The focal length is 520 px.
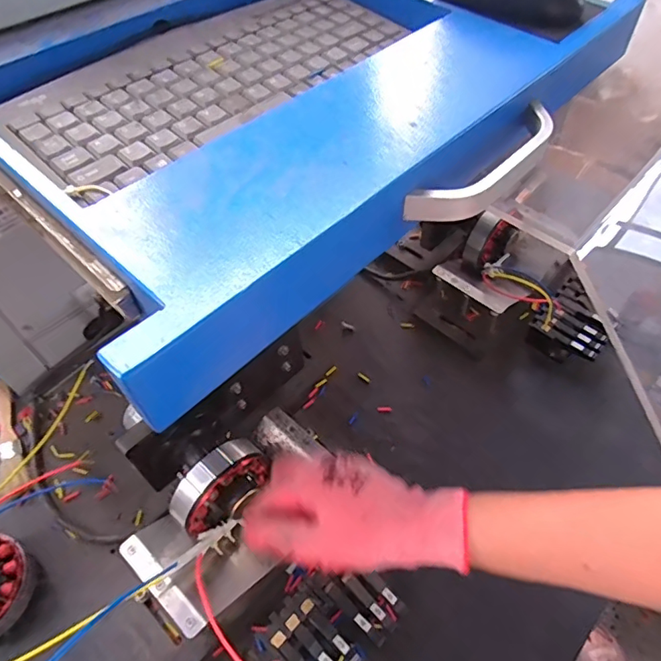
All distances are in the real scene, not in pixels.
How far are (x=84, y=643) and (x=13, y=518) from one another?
0.477 feet

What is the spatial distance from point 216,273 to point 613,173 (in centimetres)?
156.9

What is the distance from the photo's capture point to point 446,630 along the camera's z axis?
1.507 feet

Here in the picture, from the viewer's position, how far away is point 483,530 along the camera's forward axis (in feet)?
1.072

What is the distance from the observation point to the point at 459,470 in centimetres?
54.8

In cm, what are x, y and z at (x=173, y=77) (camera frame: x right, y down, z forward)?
(-10.9, -17.8, 36.5)

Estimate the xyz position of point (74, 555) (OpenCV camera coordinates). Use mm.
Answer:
(-242, 213, 523)

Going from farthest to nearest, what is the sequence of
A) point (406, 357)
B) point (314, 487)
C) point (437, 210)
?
point (406, 357), point (314, 487), point (437, 210)

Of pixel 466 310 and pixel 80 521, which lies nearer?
pixel 80 521

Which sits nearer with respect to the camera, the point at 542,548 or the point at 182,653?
the point at 542,548

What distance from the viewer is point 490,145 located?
345 mm

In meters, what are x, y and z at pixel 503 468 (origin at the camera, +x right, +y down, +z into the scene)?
(0.186, 0.147, 0.550)

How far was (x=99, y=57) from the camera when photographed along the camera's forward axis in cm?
37.9

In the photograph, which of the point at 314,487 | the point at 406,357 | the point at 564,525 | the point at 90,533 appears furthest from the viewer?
the point at 406,357

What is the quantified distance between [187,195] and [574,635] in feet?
1.540

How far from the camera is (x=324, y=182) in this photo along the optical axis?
10.41 inches

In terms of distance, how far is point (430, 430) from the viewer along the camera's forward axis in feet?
1.890

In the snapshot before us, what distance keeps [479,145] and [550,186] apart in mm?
556

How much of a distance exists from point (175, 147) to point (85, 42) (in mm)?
133

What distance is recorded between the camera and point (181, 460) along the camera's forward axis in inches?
18.82

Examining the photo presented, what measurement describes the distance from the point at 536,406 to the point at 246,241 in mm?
456

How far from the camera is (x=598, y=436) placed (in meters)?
0.565

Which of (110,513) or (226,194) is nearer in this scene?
(226,194)
